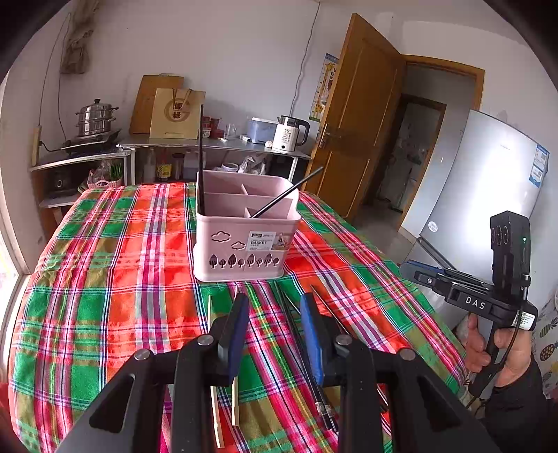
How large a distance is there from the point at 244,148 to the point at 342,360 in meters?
1.254

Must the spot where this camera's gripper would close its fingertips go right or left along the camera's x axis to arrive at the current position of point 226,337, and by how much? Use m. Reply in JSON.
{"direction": "left", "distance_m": 0.020}

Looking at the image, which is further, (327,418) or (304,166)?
(304,166)

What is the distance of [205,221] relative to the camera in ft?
0.841

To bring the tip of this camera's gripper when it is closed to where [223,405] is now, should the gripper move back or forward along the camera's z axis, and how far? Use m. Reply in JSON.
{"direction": "forward", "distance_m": 0.040}

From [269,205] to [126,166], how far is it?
109.1 centimetres

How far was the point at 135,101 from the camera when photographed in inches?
38.75

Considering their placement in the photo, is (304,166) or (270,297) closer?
(270,297)

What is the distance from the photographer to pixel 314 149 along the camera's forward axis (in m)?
1.371

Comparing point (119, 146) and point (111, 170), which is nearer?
point (119, 146)

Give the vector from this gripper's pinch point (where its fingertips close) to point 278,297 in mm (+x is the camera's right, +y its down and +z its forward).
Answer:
(2, 47, 190)

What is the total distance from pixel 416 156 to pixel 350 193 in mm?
2603

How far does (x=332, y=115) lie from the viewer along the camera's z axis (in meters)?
1.230

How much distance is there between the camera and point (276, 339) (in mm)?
256

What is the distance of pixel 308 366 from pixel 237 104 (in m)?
1.668

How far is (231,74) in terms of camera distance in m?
1.173

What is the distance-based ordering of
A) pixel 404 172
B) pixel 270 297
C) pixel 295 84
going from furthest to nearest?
pixel 404 172 → pixel 295 84 → pixel 270 297

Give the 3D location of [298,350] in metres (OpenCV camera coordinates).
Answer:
(0.027, 0.136, 0.249)

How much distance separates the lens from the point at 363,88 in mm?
1184

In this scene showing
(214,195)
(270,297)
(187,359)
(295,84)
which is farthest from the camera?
(295,84)

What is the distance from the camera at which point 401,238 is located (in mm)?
2571

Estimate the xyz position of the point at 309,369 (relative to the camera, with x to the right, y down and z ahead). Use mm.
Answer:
(40, 153, 227)

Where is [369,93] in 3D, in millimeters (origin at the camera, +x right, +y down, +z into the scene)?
(710, -1158, 1229)

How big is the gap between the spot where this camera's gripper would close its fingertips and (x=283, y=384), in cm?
14.5

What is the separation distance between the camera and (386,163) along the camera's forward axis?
9.867ft

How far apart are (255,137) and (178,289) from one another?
1360 millimetres

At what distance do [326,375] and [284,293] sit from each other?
267mm
